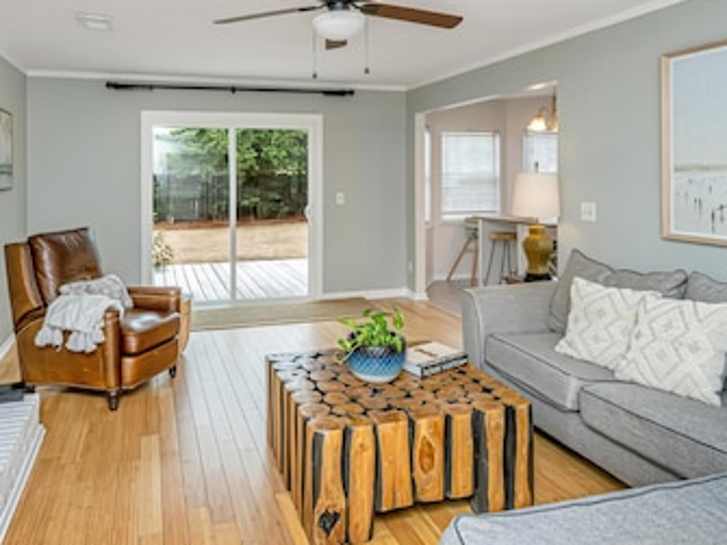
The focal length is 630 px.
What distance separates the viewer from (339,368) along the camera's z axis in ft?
9.97

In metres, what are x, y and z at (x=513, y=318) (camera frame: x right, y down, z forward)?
(0.89, 0.26, 3.78)

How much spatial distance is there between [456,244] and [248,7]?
5024 millimetres

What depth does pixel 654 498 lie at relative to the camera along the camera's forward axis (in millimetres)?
1875

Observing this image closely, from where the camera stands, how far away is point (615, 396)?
274 cm

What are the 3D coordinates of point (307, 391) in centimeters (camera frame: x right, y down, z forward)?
(-24, 50, 274)

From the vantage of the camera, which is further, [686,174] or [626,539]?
[686,174]

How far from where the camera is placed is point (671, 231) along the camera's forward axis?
350 centimetres

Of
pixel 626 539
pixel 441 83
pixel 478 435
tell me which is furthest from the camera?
pixel 441 83

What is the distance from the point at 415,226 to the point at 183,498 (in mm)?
4467

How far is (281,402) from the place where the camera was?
9.61ft

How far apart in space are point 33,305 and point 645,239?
3.76m

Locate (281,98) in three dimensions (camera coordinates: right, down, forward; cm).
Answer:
(-86, -184, 640)

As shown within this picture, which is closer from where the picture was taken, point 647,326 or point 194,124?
point 647,326

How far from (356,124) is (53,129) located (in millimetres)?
3031

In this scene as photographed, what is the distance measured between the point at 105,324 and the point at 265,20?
6.80ft

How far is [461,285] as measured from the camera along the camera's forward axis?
7878 millimetres

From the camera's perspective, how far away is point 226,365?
15.4 feet

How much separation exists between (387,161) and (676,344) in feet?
15.0

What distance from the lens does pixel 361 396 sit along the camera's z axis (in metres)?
2.69

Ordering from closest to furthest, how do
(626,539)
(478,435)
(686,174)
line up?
(626,539)
(478,435)
(686,174)

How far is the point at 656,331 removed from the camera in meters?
2.89

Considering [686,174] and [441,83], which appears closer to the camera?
[686,174]
